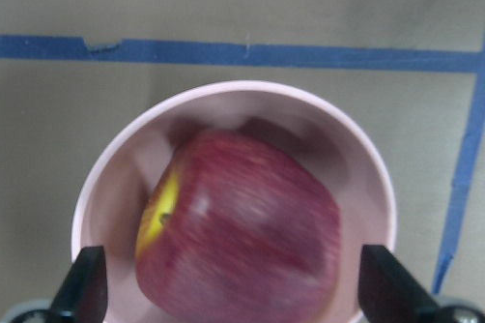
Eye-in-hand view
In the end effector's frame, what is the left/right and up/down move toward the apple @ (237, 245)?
0.2 cm to the right, 0.3 cm up
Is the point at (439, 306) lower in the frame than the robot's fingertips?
yep
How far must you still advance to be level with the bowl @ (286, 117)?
4.8 cm
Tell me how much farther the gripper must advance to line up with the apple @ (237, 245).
0.7 cm
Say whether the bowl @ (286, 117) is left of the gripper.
nope
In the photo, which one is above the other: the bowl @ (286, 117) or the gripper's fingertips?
the bowl @ (286, 117)
